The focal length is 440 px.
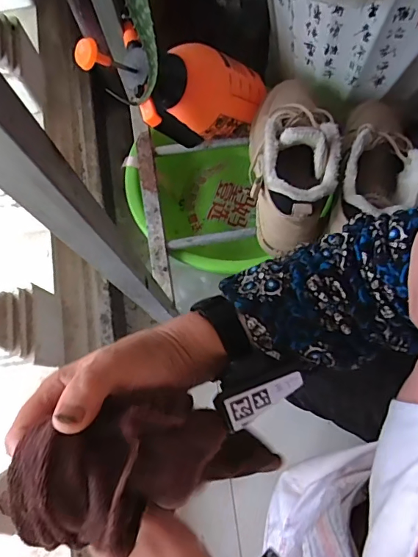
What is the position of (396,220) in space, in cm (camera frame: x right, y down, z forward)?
(14.1, -4.3, 33.5)

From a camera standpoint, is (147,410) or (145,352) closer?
(147,410)

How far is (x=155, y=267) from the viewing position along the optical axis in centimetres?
65.7

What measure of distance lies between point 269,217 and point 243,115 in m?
0.195

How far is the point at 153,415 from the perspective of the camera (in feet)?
0.883

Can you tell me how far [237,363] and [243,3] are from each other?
87.0cm

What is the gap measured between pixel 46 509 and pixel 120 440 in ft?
0.165

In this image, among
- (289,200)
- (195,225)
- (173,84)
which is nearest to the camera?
(289,200)

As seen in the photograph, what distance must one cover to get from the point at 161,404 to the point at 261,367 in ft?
0.265

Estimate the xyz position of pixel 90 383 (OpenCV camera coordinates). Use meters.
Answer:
(-0.068, 0.061, 0.252)

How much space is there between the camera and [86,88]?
2.584 ft

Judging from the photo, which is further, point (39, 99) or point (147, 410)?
point (39, 99)

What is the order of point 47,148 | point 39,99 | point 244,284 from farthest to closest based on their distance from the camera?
1. point 39,99
2. point 244,284
3. point 47,148

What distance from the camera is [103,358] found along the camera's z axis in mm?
277

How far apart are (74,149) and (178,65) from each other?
8.86 inches

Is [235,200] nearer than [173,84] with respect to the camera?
No

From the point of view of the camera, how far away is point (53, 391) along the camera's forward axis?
0.942ft

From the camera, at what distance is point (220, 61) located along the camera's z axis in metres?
0.641

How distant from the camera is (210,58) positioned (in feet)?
2.082

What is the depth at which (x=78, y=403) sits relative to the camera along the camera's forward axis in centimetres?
24.3

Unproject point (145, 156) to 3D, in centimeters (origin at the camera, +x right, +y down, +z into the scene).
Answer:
(-10.0, -19.3, 69.9)

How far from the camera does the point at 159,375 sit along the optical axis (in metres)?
0.310

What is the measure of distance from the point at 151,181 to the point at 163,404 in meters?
0.461
